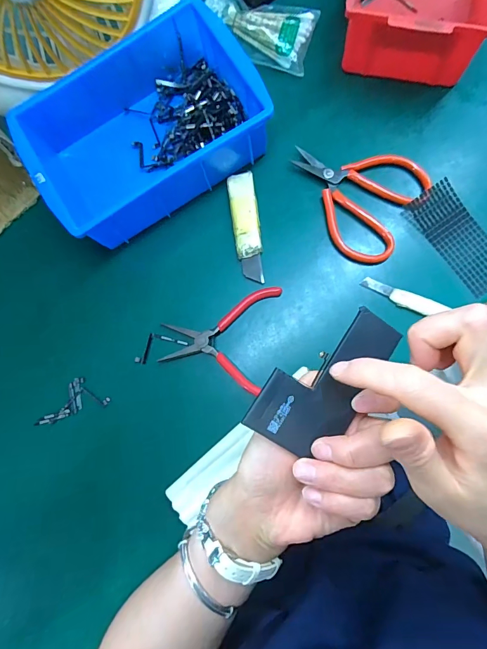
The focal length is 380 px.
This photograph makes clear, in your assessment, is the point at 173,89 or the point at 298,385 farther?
the point at 173,89

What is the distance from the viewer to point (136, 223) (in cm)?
35.1

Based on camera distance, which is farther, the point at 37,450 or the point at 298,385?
the point at 37,450

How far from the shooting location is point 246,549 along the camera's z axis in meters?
0.243

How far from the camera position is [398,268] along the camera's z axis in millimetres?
341

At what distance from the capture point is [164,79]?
0.375 meters

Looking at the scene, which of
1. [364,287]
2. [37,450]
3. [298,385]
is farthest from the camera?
[37,450]

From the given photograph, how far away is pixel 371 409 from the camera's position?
8.44 inches

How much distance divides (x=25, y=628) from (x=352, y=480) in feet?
1.213

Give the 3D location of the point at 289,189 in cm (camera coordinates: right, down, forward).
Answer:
(4.4, -13.0, 36.2)

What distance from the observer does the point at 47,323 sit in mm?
373

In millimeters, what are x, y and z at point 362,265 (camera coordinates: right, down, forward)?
(109, -54, 343)

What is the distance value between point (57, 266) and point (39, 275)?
0.019m

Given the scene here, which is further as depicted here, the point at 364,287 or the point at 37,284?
the point at 37,284

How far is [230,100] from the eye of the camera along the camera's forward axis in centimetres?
34.8

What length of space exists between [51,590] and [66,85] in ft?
1.523

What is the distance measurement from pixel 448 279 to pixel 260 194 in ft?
0.622

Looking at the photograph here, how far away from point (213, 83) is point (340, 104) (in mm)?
123

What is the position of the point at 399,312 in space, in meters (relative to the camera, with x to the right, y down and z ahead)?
(0.139, -0.010, 0.331)

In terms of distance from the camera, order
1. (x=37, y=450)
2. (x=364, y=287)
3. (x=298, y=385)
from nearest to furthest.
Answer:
1. (x=298, y=385)
2. (x=364, y=287)
3. (x=37, y=450)

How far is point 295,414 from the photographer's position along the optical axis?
8.59 inches

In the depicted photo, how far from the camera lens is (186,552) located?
0.269m

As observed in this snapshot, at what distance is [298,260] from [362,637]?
0.282 m
